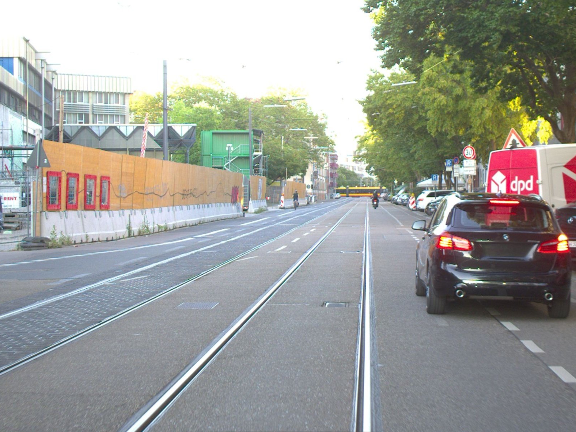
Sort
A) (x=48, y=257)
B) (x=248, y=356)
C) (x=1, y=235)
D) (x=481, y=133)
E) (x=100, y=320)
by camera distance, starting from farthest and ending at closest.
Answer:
(x=481, y=133), (x=1, y=235), (x=48, y=257), (x=100, y=320), (x=248, y=356)

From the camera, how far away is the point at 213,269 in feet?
78.8

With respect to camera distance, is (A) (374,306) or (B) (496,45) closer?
(A) (374,306)

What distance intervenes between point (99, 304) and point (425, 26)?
18.6 metres

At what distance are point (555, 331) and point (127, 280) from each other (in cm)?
924

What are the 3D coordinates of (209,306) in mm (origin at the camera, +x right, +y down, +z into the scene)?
(-1030, 1187, 16189)

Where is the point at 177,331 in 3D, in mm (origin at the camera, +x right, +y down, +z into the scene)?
(-1202, 1250, 13410)

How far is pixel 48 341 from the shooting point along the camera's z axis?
1265 centimetres

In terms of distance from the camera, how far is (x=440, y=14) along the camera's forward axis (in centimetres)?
3299

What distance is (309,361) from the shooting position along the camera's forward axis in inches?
432

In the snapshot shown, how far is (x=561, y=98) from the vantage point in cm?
3966

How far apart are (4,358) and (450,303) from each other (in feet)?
20.5

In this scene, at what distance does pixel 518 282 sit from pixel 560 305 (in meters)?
0.97

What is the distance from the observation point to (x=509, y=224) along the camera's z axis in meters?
15.5

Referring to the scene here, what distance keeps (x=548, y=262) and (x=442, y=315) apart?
147cm

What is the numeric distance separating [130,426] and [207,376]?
2481 mm

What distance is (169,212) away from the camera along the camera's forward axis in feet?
169

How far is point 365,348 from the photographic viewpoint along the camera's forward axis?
12.1 meters

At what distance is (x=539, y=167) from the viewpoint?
977 inches

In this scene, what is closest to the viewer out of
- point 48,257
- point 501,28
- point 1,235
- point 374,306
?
point 374,306

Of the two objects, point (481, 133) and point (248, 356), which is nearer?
point (248, 356)

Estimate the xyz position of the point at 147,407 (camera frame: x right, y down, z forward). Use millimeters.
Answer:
(-993, 1349, 8743)

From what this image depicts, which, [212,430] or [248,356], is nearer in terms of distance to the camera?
[212,430]
